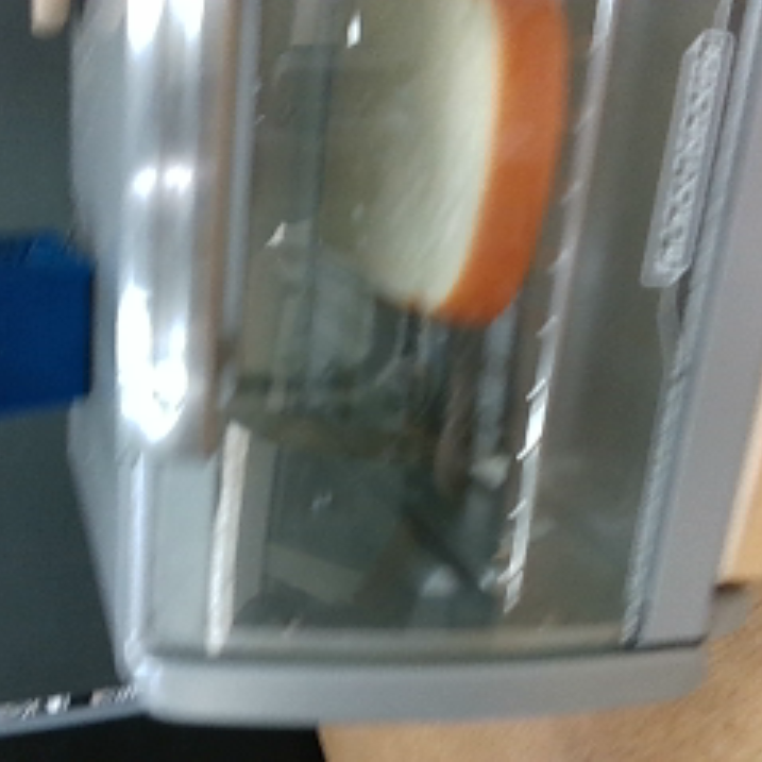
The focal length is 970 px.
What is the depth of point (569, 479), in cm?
29.0
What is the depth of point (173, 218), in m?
0.203
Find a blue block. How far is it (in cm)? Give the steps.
Pixel: (23, 288)
Endpoints: (17, 237), (17, 412)
Span in pixels = 412 - 237 = 175 px
True span ≈ 6.3 cm
Depth = focal length * true span / span in pixels = 970 * 6.3 / 175 = 34.9 cm
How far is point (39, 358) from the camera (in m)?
0.325
